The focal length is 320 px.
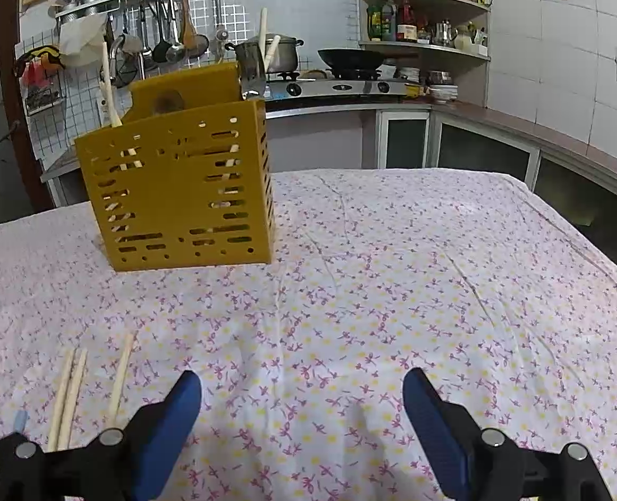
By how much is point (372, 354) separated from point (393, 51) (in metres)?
1.921

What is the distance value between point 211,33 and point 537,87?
1.616m

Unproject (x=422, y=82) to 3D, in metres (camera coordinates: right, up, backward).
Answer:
(0.684, 1.029, -1.683)

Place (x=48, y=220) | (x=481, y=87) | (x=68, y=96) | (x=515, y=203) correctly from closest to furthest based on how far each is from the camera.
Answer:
(x=515, y=203), (x=48, y=220), (x=68, y=96), (x=481, y=87)

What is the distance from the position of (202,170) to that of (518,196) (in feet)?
1.295

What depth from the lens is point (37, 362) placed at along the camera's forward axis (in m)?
0.166

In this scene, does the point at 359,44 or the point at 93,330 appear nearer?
the point at 93,330

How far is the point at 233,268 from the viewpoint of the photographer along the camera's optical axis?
25.7 centimetres

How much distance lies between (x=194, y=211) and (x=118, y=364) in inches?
4.96

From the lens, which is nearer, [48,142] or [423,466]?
[423,466]

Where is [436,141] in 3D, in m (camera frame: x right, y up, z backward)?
(0.579, 0.505, -1.336)

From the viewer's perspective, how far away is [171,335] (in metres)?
0.194

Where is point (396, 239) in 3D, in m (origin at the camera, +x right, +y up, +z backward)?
(0.079, 0.011, -0.284)

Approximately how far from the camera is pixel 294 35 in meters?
1.405

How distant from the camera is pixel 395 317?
0.201 meters

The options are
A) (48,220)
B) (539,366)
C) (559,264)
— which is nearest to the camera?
(539,366)

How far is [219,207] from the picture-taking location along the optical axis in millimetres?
239

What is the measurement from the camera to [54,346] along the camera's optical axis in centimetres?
18.1

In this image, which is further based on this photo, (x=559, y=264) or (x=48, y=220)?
(x=48, y=220)

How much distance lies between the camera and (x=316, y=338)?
0.622 ft

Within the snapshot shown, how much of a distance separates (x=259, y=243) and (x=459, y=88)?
1.969 m

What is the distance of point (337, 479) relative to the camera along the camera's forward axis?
11.5 cm

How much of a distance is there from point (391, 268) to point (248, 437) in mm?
165
